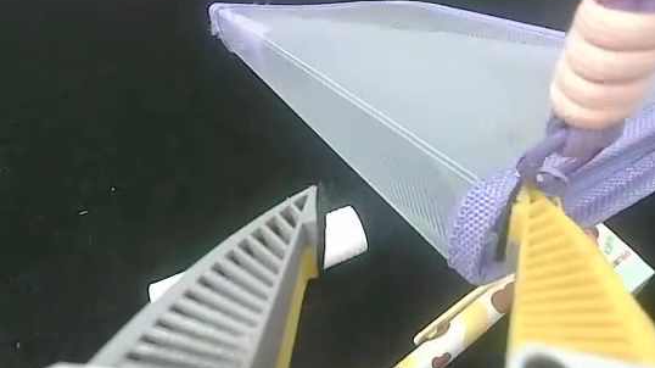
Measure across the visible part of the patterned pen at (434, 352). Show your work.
Real size ≈ 1.5 cm
Endpoints: (418, 334), (446, 366)
Apparent size = sqrt((446 - 418)^2 + (366 - 334)^2) = 43 px
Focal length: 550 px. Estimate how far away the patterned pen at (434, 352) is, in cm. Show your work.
Distance from the camera = focal length * real size / apparent size = 550 * 1.5 / 43 = 19.2 cm
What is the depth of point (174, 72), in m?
0.323
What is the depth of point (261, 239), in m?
0.108
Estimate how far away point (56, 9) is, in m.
0.368
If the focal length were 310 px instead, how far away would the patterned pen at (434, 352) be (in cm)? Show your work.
Distance from the camera = focal length * real size / apparent size = 310 * 1.5 / 43 = 10.8 cm
